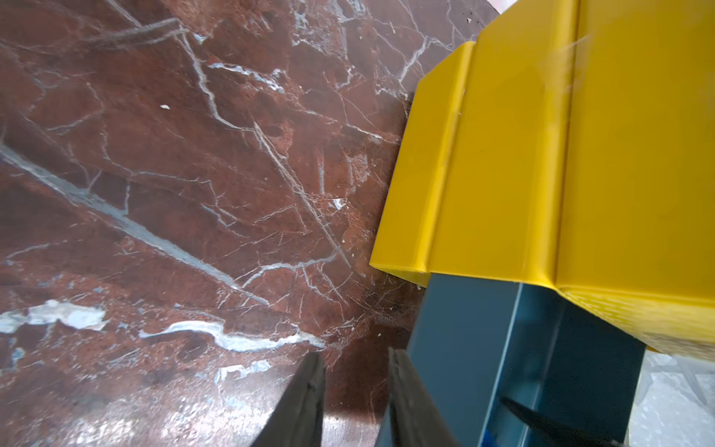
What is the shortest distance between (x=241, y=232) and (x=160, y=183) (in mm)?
58

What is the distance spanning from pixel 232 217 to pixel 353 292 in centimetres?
11.9

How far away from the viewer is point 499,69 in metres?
0.174

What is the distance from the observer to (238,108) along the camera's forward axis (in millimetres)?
195

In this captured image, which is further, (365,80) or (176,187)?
(365,80)

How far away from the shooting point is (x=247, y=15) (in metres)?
0.204

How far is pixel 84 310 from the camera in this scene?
14.5cm

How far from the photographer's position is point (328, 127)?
232 mm

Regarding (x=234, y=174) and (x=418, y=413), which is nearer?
(x=418, y=413)

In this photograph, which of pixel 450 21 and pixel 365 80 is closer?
pixel 365 80

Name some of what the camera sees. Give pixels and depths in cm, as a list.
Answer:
- drawer (464, 348): 13.4 cm

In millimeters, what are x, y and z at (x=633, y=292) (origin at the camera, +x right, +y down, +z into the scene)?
(97, 23, 87)

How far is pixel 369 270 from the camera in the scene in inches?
9.52

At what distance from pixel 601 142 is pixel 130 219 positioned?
10.13 inches

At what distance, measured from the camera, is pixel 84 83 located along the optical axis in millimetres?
153

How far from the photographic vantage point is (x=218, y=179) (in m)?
0.184

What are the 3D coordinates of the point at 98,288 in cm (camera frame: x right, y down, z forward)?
(-15.3, 3.6, 14.8)

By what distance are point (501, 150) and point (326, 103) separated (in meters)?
0.155
